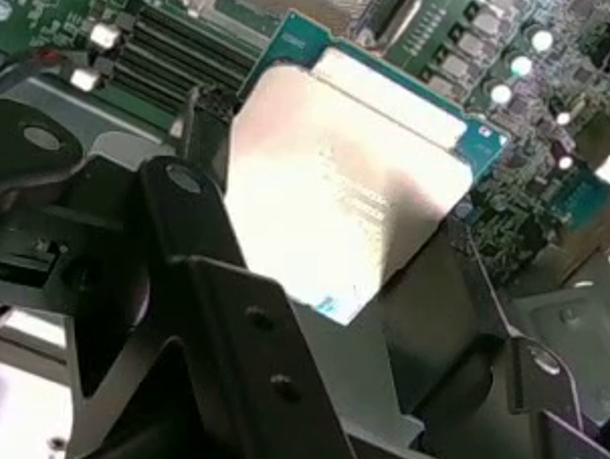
So how far away from us is point (411, 47) in this picture?
328 mm.

I'd like to know how much farther point (481, 43) is than point (384, 278) from where the camera is.
163 mm.

If you measured straight from point (427, 17) to point (481, 43) with a ruler, what would you get?
24 mm.

Depth to point (239, 449), please.
70 mm.

From the camera's viewpoint, is point (427, 17) closer in than point (453, 399)?
No.

Give me the range from the camera to point (501, 207).
371 mm.

Point (501, 207) is how far from point (384, 278)?
225 mm.

